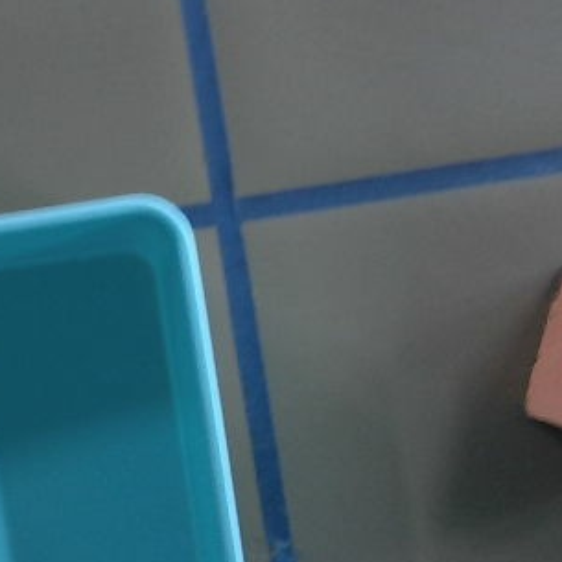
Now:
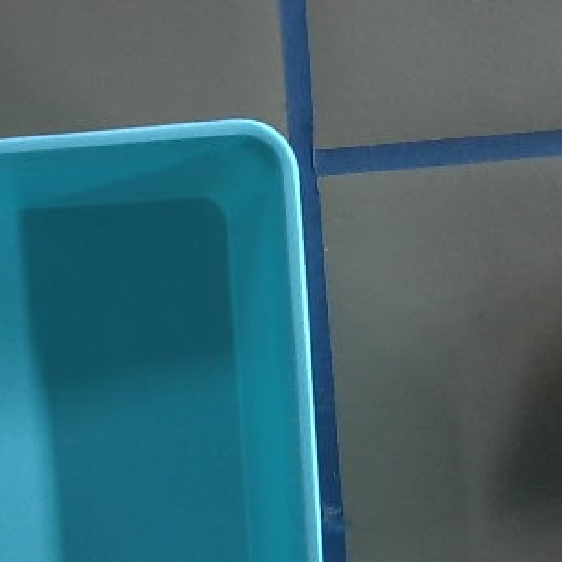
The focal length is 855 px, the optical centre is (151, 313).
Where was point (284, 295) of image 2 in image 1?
[193, 356]
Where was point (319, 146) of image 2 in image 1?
[240, 193]
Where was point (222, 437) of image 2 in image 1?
[168, 481]
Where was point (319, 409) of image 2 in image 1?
[261, 447]
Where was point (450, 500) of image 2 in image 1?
[395, 526]
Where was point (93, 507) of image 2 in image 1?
[49, 559]
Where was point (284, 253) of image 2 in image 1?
[188, 317]
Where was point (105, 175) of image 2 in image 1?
[25, 246]
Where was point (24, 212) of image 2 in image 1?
out of view
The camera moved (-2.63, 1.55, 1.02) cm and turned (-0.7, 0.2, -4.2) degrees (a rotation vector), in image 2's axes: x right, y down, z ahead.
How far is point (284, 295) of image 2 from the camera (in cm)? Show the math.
Match in image 1: (193, 356)
Lens distortion: small
With the camera's turn undone = (193, 356) rotated by (0.7, -0.2, 4.2) degrees = (187, 348)
Parallax in x = 187 − 284 = -97 px
Pixels from centre = 187 − 151 = 36 px
Depth = (focal length × move right − pixels from centre × move ahead) ÷ parallax = (855 × (-2.63) − 36 × 1.02) ÷ (-97) = (-2248.65 − 36.72) ÷ (-97) = -2285.37 ÷ (-97) = 23.6 cm
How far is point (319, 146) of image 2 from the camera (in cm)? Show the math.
Match in image 1: (240, 193)
Lens distortion: small
With the camera's turn undone = (240, 193) rotated by (0.7, -0.2, 4.2) degrees = (246, 189)
Parallax in x = 246 − 319 = -73 px
Pixels from centre = 246 − 151 = 95 px
Depth = (focal length × move right − pixels from centre × move ahead) ÷ parallax = (855 × (-2.63) − 95 × 1.02) ÷ (-73) = (-2248.65 − 96.9) ÷ (-73) = -2345.55 ÷ (-73) = 32.1 cm
